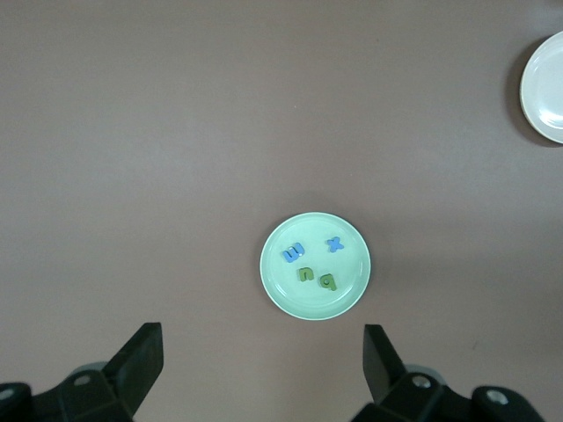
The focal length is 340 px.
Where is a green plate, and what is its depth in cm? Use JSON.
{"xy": [315, 265], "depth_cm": 63.8}
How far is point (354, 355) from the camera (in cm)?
65.9
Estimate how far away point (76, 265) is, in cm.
64.7
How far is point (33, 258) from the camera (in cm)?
64.6
